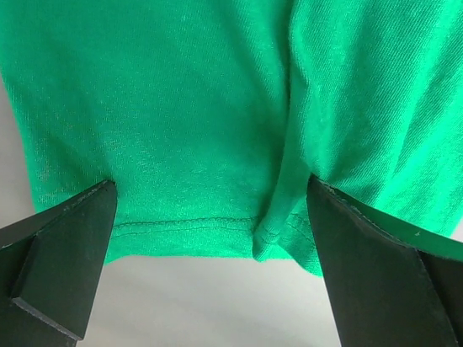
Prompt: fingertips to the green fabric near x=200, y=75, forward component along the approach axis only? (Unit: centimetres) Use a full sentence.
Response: The remaining forward travel before the fingers are even with the green fabric near x=200, y=75 is 2.1 cm.

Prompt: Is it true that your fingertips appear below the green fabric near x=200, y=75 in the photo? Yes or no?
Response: Yes.

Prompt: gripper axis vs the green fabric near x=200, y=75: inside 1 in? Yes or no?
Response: No

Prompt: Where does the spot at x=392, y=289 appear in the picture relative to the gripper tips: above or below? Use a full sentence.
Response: The spot at x=392, y=289 appears below the gripper tips in the picture.

